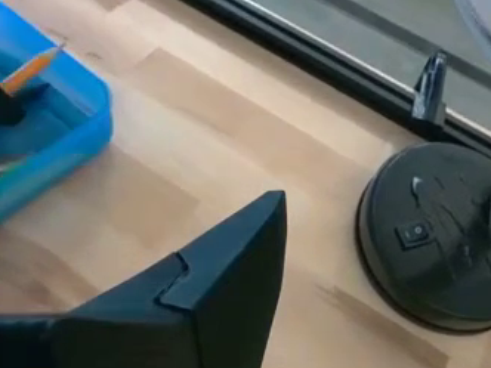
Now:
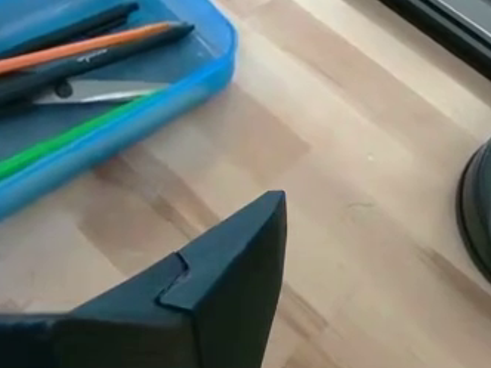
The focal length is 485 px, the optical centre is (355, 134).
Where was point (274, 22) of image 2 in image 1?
[152, 78]
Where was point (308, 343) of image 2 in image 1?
out of view
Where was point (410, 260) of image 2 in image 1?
[314, 303]
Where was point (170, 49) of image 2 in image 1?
[37, 117]
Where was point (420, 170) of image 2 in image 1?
[316, 209]
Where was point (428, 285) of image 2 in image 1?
[335, 326]
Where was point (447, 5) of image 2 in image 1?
[327, 44]
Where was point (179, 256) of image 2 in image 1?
on the gripper
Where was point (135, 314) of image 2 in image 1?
on the gripper
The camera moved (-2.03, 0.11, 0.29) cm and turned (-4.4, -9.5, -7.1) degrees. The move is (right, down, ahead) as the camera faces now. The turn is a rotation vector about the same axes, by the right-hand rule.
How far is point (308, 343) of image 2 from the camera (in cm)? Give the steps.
Match in image 1: out of view, so can't triangulate
Depth by eye ≈ 25.8 cm
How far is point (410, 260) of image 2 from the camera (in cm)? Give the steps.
Match in image 1: (314, 303)
Lens distortion: small
Without the rotation = (314, 303) rotated by (4.4, 9.5, 7.1) degrees = (377, 261)
Disparity in x = 377 − 410 = -33 px
Pixels from centre = 377 − 355 = 22 px
Depth = (focal length × move right − pixels from centre × move ahead) / disparity = (485 × (-2.03) − 22 × 0.29) / (-33) = (-984.55 − 6.38) / (-33) = -990.93 / (-33) = 30.0 cm
